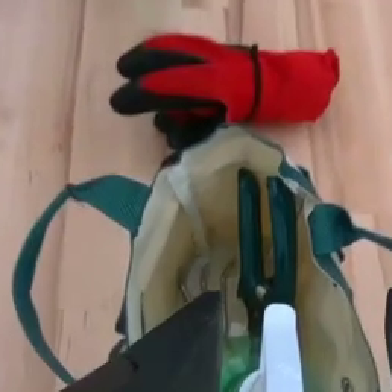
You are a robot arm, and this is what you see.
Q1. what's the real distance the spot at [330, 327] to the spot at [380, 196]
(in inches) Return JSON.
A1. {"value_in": 8}

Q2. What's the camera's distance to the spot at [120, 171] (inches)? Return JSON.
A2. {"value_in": 17}

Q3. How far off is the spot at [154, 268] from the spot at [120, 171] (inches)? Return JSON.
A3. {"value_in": 7}

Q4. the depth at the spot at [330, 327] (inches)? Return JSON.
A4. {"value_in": 10}

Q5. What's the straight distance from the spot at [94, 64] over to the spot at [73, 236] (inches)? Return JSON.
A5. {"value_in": 7}

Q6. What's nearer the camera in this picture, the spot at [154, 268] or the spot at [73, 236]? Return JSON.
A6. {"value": "spot at [154, 268]"}

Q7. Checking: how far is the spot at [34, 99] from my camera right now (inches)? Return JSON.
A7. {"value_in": 18}

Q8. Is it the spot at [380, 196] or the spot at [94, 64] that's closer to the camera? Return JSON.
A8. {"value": "spot at [380, 196]"}

